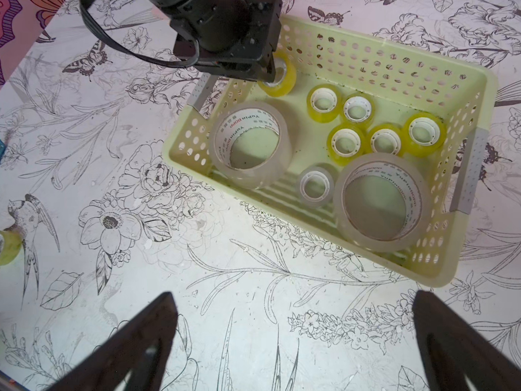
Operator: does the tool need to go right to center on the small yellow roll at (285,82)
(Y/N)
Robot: N
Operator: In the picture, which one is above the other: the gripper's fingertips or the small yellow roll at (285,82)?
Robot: the small yellow roll at (285,82)
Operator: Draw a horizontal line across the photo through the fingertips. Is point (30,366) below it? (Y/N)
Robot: Y
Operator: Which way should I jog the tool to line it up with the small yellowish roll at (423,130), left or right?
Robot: right
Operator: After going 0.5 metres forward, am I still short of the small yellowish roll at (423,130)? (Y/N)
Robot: N
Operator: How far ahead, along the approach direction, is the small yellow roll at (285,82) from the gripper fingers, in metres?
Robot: 0.262 metres
